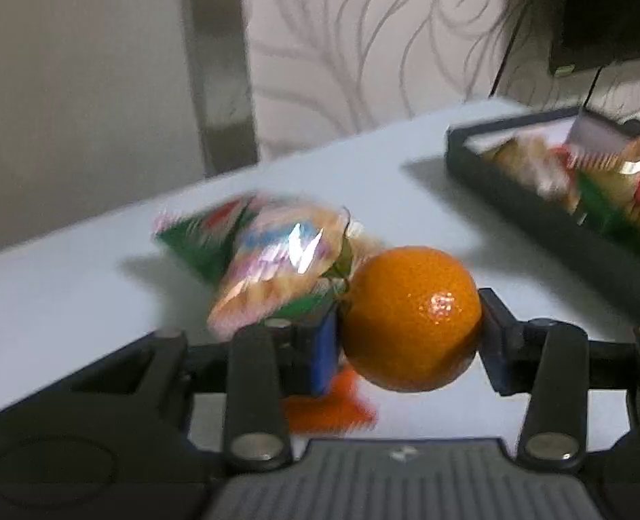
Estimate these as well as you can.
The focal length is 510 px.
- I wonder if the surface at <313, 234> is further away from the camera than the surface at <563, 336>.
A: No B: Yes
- B
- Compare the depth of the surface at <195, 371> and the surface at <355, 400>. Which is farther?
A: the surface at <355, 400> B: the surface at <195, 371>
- A
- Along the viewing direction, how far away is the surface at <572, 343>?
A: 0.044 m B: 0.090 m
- B
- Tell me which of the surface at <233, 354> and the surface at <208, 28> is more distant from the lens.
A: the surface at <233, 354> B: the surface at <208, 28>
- B
